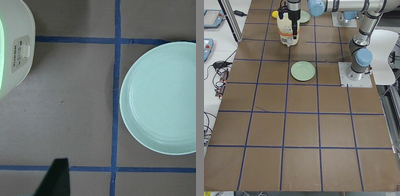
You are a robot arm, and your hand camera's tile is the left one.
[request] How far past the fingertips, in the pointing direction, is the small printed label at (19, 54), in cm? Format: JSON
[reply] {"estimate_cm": 20.6}
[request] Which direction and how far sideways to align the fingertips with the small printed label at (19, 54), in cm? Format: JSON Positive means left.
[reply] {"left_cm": 15.8}
